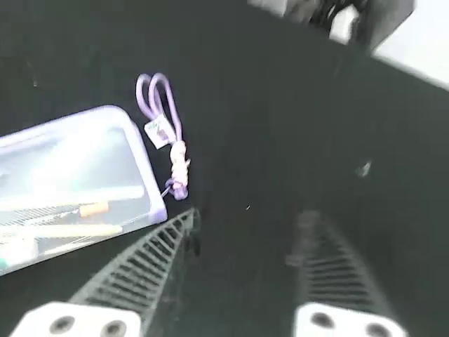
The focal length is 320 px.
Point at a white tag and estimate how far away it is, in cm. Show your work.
Position in the image: (159, 131)
Opposite edges: (153, 120), (167, 143)
Apparent size = √((167 - 153)² + (143 - 120)²) = 27 px
Actual size ≈ 3.1 cm
Depth = focal length · actual size / apparent size = 320 · 3.1 / 27 = 36.7 cm
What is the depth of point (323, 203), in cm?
36.0
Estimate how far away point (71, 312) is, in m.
0.07
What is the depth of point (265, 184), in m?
0.35
